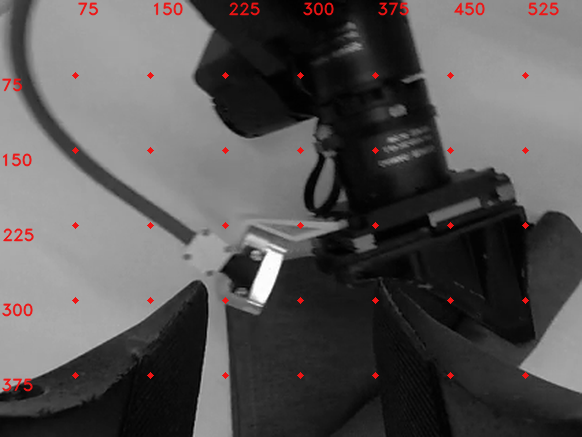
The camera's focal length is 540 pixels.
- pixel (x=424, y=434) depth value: 8.9 cm
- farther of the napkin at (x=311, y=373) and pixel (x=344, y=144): the napkin at (x=311, y=373)
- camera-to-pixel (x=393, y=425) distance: 11.5 cm
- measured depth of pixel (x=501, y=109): 38.9 cm
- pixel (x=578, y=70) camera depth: 39.4 cm
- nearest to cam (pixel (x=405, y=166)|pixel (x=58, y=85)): pixel (x=405, y=166)
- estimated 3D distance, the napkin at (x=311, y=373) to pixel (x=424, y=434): 24.2 cm
